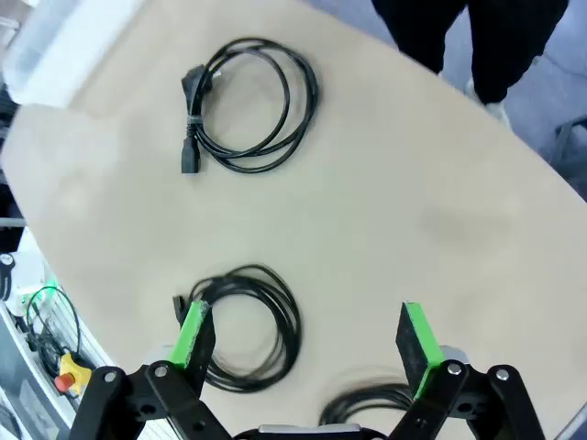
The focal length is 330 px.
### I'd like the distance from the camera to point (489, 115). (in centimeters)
about 31.6 centimeters

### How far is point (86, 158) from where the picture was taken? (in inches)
about 18.8 inches

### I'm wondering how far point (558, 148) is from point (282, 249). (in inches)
about 46.1 inches

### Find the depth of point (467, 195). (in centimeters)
about 32.4 centimeters

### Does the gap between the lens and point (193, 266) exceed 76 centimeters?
no

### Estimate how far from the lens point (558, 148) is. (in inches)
about 36.4 inches

